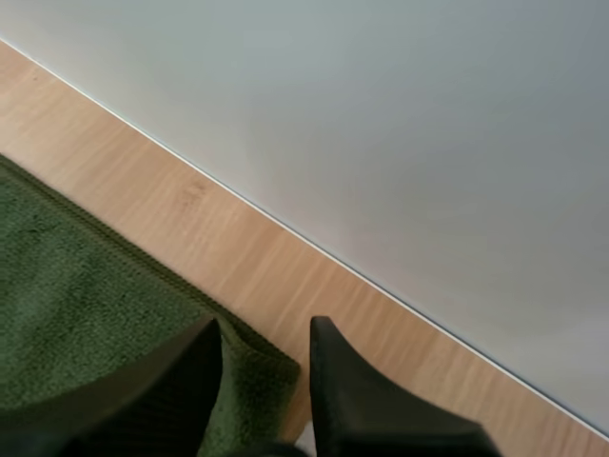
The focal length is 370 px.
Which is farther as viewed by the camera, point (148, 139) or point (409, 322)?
point (148, 139)

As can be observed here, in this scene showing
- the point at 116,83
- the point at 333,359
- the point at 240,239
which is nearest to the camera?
the point at 333,359

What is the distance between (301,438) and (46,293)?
0.121 m

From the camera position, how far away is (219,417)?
130mm

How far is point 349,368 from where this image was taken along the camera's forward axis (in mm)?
77

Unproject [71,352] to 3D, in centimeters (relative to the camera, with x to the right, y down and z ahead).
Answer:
(-9.4, 4.8, 14.5)

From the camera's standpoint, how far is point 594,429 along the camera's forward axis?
0.438 ft

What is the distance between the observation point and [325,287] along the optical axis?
158mm

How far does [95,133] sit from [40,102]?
42 mm

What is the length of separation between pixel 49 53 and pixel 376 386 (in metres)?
0.254

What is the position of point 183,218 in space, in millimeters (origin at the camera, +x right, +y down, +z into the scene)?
(-59, -6, 172)

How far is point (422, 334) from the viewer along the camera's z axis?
0.489ft

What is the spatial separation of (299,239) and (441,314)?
0.067 m

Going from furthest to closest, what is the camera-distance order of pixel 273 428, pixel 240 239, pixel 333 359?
pixel 240 239
pixel 273 428
pixel 333 359

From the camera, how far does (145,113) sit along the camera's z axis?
0.187 meters

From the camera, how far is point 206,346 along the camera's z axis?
0.102 m

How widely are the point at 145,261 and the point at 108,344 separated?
0.037 m

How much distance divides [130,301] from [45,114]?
0.406ft

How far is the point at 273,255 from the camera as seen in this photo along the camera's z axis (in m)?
0.164

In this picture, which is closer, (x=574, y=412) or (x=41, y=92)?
(x=574, y=412)

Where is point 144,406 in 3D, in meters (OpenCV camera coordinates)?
(-0.029, 0.031, 0.065)

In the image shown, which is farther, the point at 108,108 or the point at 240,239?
the point at 108,108

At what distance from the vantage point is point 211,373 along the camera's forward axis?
0.107 metres
